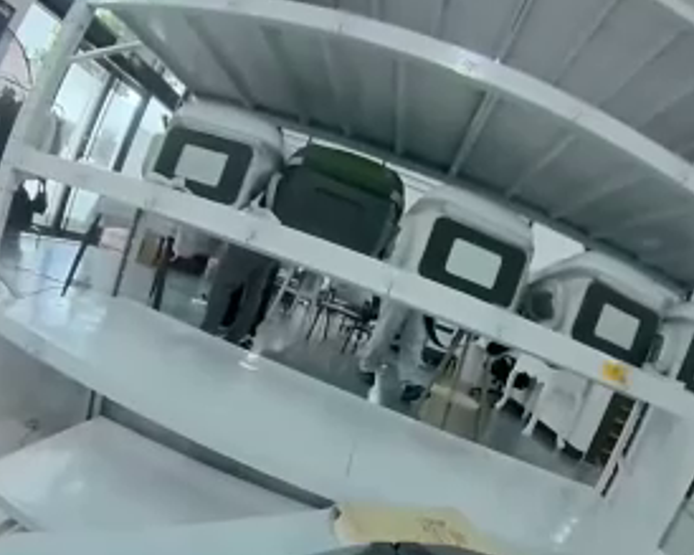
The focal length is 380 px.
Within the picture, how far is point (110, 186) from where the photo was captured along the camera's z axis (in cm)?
71.0

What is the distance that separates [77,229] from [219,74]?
175.04 inches

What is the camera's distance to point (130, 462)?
1101mm

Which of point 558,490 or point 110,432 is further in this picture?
point 110,432

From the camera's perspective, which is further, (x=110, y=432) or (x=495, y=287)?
(x=110, y=432)

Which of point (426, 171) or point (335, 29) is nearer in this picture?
point (335, 29)

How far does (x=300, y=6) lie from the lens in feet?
2.268

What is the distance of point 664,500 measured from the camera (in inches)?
36.18

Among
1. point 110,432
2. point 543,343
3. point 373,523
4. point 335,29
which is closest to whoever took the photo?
point 373,523

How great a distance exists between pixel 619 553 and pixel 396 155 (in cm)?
130.1

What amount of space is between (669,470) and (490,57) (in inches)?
60.90

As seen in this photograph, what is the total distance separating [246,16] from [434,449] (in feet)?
3.663

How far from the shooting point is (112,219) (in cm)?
224.2

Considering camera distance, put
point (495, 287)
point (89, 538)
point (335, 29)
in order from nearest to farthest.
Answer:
point (89, 538) → point (335, 29) → point (495, 287)

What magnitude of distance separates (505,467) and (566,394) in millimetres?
2652

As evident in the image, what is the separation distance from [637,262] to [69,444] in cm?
203.9

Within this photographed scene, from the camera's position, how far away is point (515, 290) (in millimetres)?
816

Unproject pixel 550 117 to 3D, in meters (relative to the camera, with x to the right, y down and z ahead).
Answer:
(0.365, -0.308, 0.641)

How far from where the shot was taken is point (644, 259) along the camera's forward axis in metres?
1.091

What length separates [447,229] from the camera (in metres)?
0.818

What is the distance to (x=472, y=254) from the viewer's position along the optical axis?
0.817 metres

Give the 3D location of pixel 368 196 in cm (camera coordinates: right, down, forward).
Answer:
(4.7, -18.6, 87.6)

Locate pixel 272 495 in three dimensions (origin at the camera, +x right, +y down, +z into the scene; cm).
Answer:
(-28.2, 76.3, 120.3)
